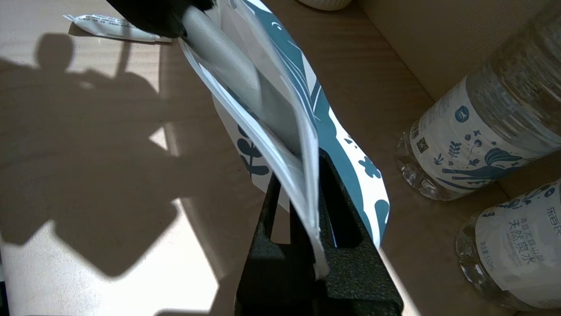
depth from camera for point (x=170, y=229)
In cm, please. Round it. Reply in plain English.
Looks like 18 centimeters.

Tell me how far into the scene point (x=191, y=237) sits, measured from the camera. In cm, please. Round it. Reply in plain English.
Around 18 centimeters.

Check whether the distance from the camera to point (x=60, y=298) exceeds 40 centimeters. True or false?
false

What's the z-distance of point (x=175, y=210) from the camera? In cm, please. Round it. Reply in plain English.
Looks like 18 centimeters.

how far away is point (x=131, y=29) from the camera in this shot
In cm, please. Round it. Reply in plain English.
Maybe 23 centimeters.

